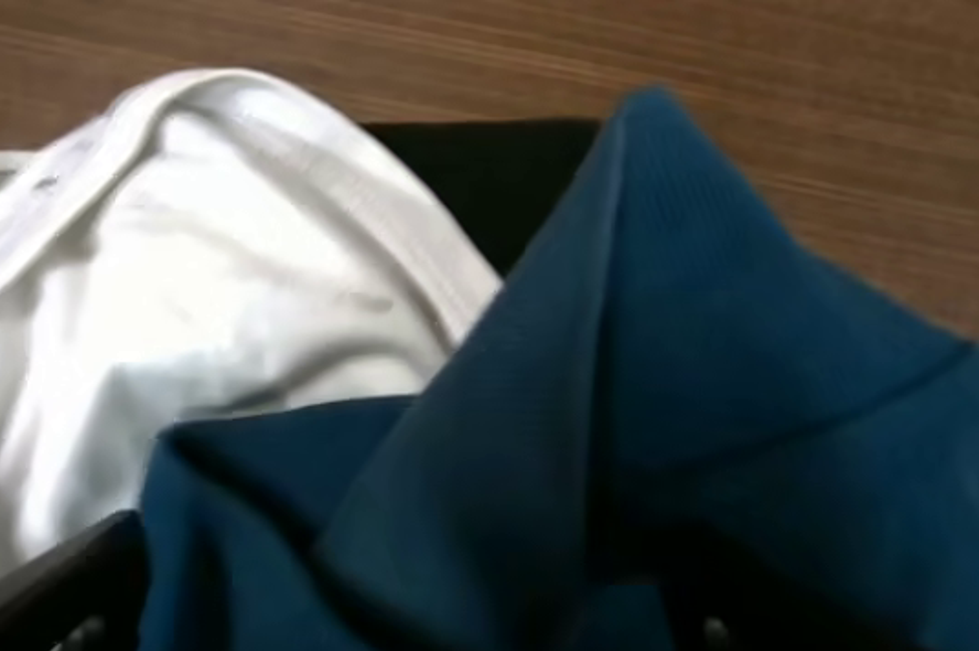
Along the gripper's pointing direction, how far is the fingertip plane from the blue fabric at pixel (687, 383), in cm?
About 3.7 cm.
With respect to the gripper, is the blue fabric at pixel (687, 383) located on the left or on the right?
Right.
